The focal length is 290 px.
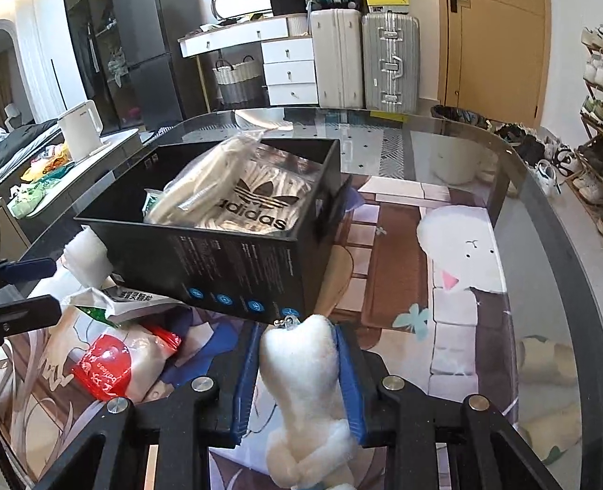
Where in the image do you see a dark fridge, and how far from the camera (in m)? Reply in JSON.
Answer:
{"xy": [155, 46], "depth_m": 1.605}

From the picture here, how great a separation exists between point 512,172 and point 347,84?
1580 mm

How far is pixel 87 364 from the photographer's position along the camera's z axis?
130 millimetres

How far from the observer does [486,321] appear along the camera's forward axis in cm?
16.0

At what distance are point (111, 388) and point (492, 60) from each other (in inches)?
100.28

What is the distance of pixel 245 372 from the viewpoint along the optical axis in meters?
0.084

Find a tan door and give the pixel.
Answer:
[493,23]

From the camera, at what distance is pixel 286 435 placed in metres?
0.099

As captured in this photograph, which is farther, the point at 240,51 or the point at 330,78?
the point at 240,51

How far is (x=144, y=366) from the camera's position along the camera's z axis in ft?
0.459

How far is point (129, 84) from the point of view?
6.401ft

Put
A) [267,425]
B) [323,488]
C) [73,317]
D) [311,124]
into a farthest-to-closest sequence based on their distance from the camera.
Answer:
[311,124] → [73,317] → [267,425] → [323,488]

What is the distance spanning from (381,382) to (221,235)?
9.4 cm

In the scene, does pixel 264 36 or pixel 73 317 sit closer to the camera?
pixel 73 317

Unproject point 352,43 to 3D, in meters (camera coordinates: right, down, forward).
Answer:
(0.310, -1.215, 1.408)

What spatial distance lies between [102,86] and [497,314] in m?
3.192

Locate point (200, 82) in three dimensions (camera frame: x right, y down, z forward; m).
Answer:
(-0.819, -1.350, 1.997)

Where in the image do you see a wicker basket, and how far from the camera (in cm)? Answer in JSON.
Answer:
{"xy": [235, 74], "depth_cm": 173.7}

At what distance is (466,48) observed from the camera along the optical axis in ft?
4.949

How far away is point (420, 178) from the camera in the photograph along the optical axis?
30.7cm
